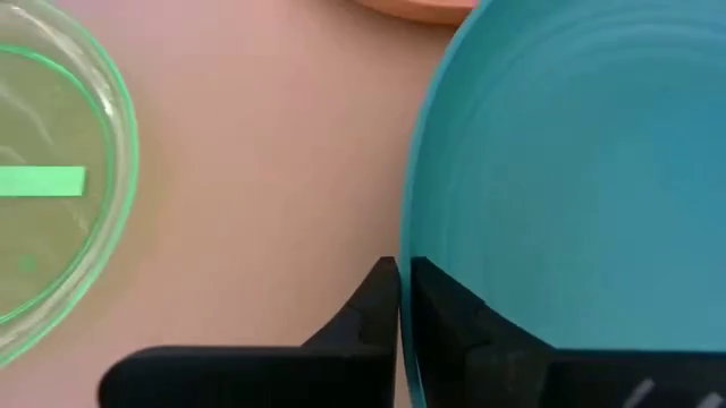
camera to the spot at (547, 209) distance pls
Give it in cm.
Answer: 12.8 centimeters
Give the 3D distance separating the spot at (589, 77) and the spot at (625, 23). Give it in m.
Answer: 0.024 meters
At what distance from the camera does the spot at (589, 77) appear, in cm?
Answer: 13.1 centimeters
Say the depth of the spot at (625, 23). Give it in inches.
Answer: 5.2 inches
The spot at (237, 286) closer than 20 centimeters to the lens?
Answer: yes
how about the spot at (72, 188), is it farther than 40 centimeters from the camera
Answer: no
